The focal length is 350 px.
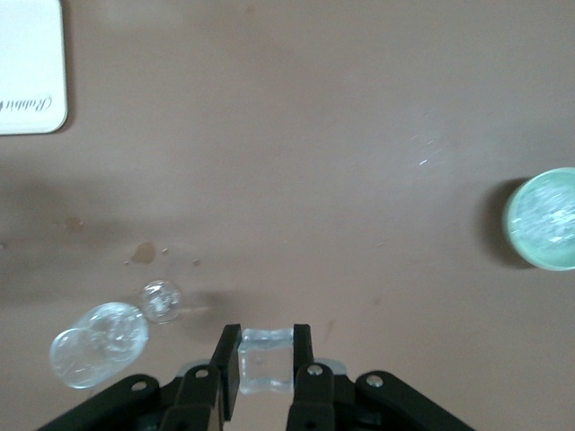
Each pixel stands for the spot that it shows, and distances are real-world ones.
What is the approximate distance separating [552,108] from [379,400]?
57.9cm

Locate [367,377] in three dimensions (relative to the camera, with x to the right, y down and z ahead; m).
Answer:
(0.025, 0.051, 0.110)

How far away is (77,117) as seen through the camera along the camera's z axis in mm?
538

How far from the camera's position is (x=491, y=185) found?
0.511 meters

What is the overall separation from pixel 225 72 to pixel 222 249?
0.883 ft

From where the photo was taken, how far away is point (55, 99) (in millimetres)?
538

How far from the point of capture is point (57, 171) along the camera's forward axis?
1.785 feet

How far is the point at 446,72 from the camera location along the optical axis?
50.8 cm

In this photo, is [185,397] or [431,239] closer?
[185,397]

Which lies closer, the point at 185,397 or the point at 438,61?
the point at 185,397

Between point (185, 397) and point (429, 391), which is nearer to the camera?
point (185, 397)

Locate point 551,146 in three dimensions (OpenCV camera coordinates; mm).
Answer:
(384, -103, 505)

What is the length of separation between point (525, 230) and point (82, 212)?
2.175ft

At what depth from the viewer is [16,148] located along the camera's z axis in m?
0.546

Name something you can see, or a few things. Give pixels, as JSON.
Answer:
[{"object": "glass", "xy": [96, 345]}]

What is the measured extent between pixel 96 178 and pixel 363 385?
555 millimetres

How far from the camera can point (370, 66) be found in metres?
0.513

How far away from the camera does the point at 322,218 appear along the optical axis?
1.727 feet
